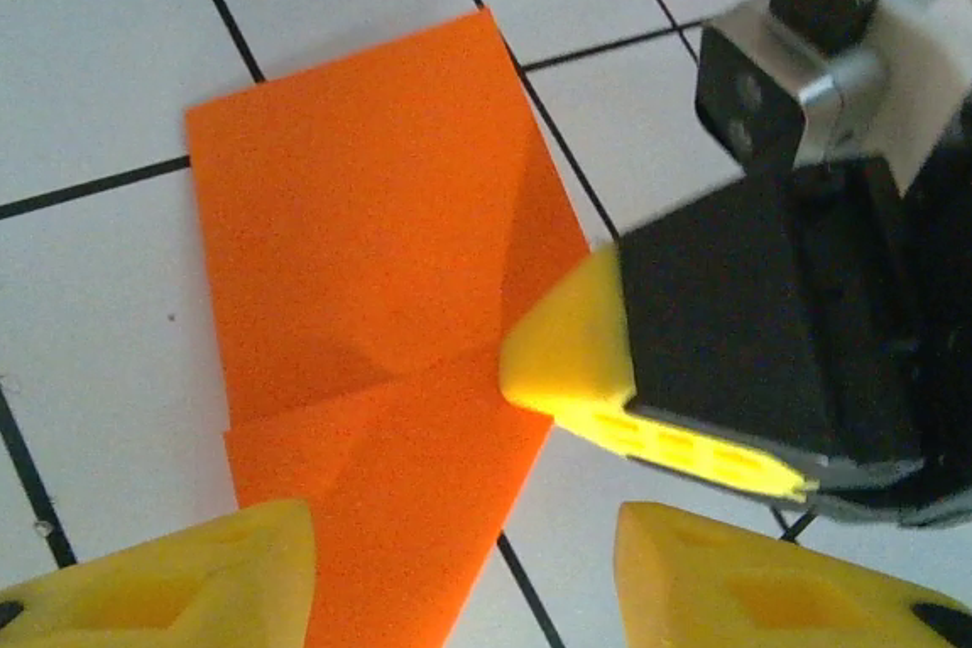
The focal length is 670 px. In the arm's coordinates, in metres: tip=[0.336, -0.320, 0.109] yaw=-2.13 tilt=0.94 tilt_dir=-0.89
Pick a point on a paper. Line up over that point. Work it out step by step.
Paper: pixel (374, 252)
Where the gripper would land: (335, 550)
Gap right in the picture ≈ 0.008 m
Gap up in the picture ≈ 0.082 m
Picture right, in the arm's axes = (cos(yaw), sin(yaw)) = (cos(-2.13), sin(-2.13)) = (-0.531, -0.848)
Picture up, in the arm's axes = (-sin(yaw), cos(yaw)) = (0.848, -0.531)
Move = gap right × picture right + gap up × picture up = 0.008 × (-0.531, -0.848) + 0.082 × (0.848, -0.531) = (0.065, -0.050) m
Target = tip + move = (0.336, -0.320) + (0.065, -0.050) = (0.401, -0.370) m
Length of the move = √(0.065² + (-0.050)²) = 0.082 m
Lined up before the move (within 0.02 m)? 0.082 ≥ 0.02, so no
